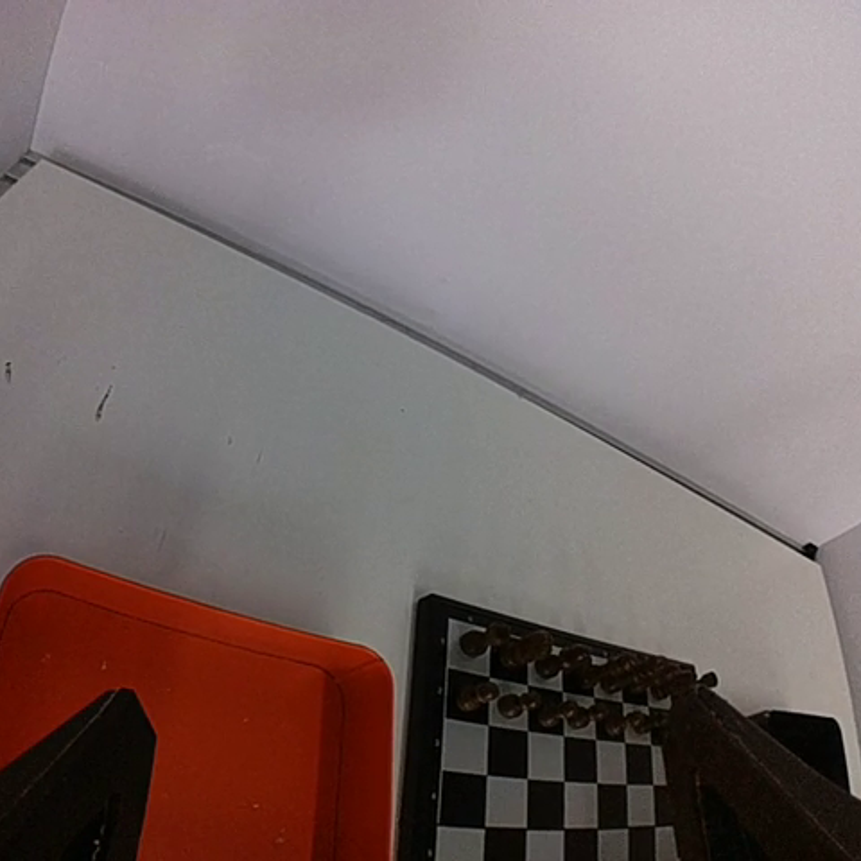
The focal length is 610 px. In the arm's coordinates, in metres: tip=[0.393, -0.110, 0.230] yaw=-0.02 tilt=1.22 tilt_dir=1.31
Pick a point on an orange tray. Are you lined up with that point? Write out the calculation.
Orange tray: pixel (269, 716)
Going straight down, the gripper lands at: (147, 789)
Error right in the picture ≈ 0.058 m
Error up in the picture ≈ 0.049 m
Picture right, in the arm's axes = (cos(yaw), sin(yaw)) = (cos(-0.02), sin(-0.02)) = (1.000, -0.020)
Picture up, in the arm's axes = (-sin(yaw), cos(yaw)) = (0.020, 1.000)
Move = error right × picture right + error up × picture up = 0.058 × (1.000, -0.020) + 0.049 × (0.020, 1.000) = (0.059, 0.048) m
Target = tip + move = (0.393, -0.110) + (0.059, 0.048) = (0.452, -0.062) m
Distance to move = √(0.059² + 0.048²) = 0.076 m
Lined up (within 0.02 m)? 0.076 ≥ 0.02, so no
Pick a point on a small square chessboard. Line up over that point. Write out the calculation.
Small square chessboard: pixel (524, 788)
Going straight down, the gripper lands at: (147, 789)
Error right in the picture ≈ 0.216 m
Error up in the picture ≈ 0.019 m
Picture right, in the arm's axes = (cos(yaw), sin(yaw)) = (cos(-0.02), sin(-0.02)) = (1.000, -0.020)
Picture up, in the arm's axes = (-sin(yaw), cos(yaw)) = (0.020, 1.000)
Move = error right × picture right + error up × picture up = 0.216 × (1.000, -0.020) + 0.019 × (0.020, 1.000) = (0.216, 0.015) m
Target = tip + move = (0.393, -0.110) + (0.216, 0.015) = (0.609, -0.095) m
Distance to move = √(0.216² + 0.015²) = 0.217 m
Already lined up (within 0.02 m)? 0.217 ≥ 0.02, so no
